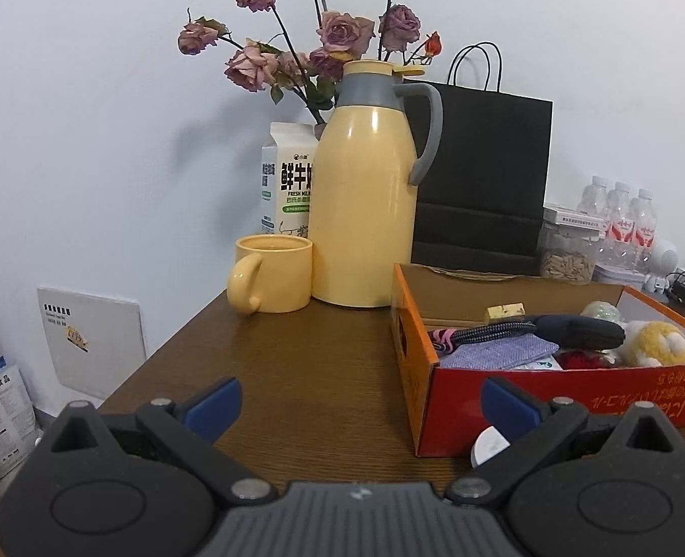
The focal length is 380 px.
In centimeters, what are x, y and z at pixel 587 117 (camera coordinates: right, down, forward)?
(48.9, -32.9, 59.0)

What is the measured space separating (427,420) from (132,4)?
1.012 metres

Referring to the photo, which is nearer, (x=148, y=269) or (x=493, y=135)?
(x=493, y=135)

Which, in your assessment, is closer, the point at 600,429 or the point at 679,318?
the point at 600,429

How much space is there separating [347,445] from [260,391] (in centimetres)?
9.0

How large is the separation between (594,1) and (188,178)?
961 mm

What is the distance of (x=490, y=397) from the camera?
12.3cm

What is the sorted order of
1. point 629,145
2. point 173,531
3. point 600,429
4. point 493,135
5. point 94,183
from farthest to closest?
point 94,183 → point 629,145 → point 493,135 → point 600,429 → point 173,531

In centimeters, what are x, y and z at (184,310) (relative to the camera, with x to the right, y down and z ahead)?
(-36.2, 7.2, 80.8)

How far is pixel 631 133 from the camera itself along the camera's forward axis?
0.580m

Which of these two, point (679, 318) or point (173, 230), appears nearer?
point (679, 318)

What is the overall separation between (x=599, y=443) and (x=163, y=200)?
837 millimetres

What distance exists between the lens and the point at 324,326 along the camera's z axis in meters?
0.417

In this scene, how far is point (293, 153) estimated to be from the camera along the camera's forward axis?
0.515m

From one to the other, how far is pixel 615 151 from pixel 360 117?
573 millimetres

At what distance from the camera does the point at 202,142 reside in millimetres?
698

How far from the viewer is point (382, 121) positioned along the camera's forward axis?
42.5 cm

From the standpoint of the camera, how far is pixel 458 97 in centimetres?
53.4

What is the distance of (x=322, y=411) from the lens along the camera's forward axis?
271 mm

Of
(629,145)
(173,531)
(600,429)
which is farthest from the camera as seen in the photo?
(629,145)

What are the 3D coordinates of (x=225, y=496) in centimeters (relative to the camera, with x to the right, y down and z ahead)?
(-2.1, 3.8, 5.6)

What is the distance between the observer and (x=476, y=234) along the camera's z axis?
577 mm

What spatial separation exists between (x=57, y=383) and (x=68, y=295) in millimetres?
369
